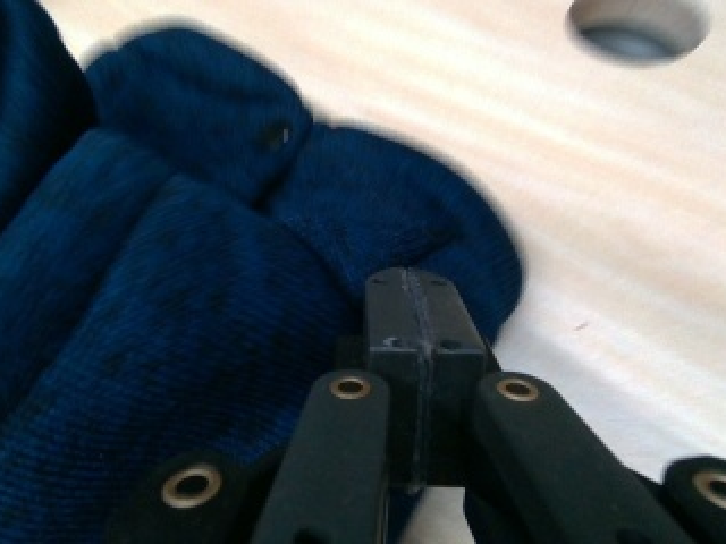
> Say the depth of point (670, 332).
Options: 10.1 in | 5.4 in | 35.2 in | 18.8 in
5.4 in
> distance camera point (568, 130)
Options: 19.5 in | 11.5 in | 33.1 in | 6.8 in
6.8 in
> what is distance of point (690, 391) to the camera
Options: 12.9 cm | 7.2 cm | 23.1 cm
12.9 cm
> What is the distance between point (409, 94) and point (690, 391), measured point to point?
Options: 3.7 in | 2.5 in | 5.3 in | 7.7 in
5.3 in
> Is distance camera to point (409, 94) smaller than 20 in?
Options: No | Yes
Yes
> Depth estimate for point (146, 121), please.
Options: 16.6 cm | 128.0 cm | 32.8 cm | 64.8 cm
16.6 cm
